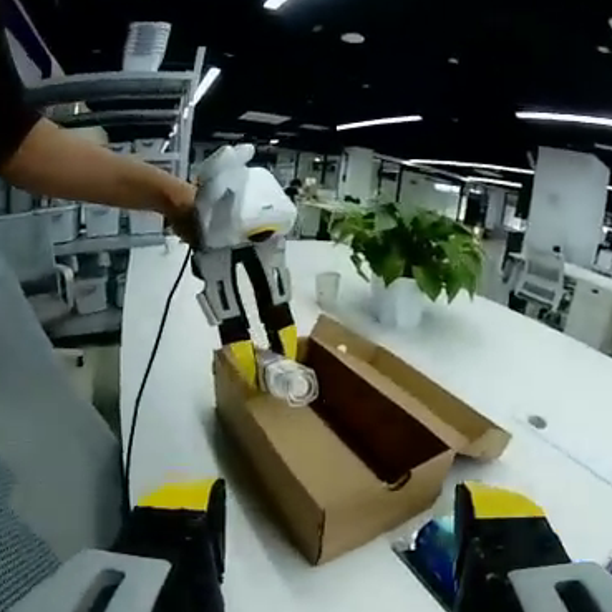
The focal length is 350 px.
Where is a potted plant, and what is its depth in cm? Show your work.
Position in the image: (420, 256)
Opposite edges: (388, 204), (436, 297)
Span in the image = sqrt((436 - 388)**2 + (297 - 204)**2) = 105 px
Real span ~ 24.0 cm
Distance = focal length * real span / span in the image = 350 * 24.0 / 105 = 80.0 cm
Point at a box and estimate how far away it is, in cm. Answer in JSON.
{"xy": [347, 466], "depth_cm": 39.8}
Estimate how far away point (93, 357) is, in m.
1.919
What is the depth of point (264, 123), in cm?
574.0
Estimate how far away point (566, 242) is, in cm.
459.2
